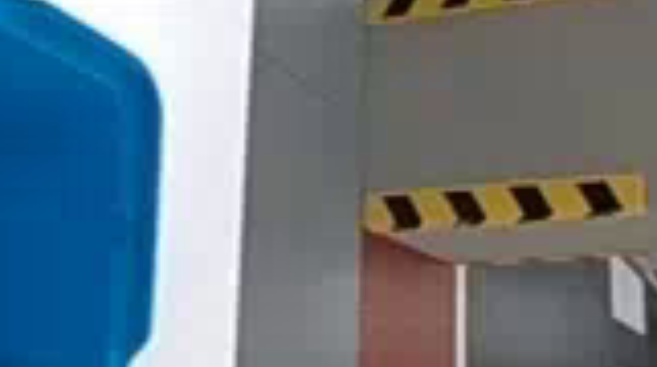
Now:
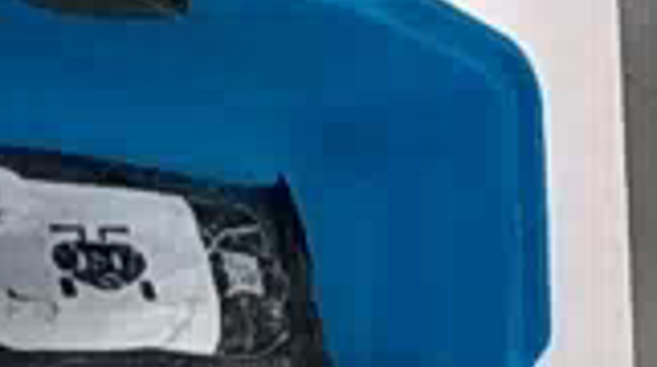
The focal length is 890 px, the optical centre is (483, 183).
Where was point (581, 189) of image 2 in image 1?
[198, 188]
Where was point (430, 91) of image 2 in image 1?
[50, 95]
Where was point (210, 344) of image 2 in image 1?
out of view
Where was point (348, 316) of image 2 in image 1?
out of view
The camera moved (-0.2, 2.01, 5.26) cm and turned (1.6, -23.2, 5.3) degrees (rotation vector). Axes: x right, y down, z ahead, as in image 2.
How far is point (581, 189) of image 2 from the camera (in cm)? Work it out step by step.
Same point in image 1: (198, 188)
Lens distortion: small
Corrected for the turn = (198, 188) rotated by (-1.6, 23.2, -5.3) degrees = (570, 221)
Shift in y = 221 − 189 = 32 px
Pixels from centre = 221 − 183 = 38 px
Depth = (focal length × move down − pixels from centre × move ahead) ÷ shift = (890 × 2.01 − 38 × 5.26) ÷ 32 = (1788.9 − 199.88) ÷ 32 = 1589.02 ÷ 32 = 49.7 cm
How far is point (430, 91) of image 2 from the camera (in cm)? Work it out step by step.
Same point in image 1: (50, 95)
Lens distortion: small
Corrected for the turn = (50, 95) rotated by (-1.6, 23.2, -5.3) degrees = (436, 148)
Shift in y = 148 − 91 = 57 px
Pixels from centre = 148 − 183 = -35 px
Depth = (focal length × move down − pixels from centre × move ahead) ÷ shift = (890 × 2.01 − (-35) × 5.26) ÷ 57 = (1788.9 − (-184.1)) ÷ 57 = 1973 ÷ 57 = 34.6 cm
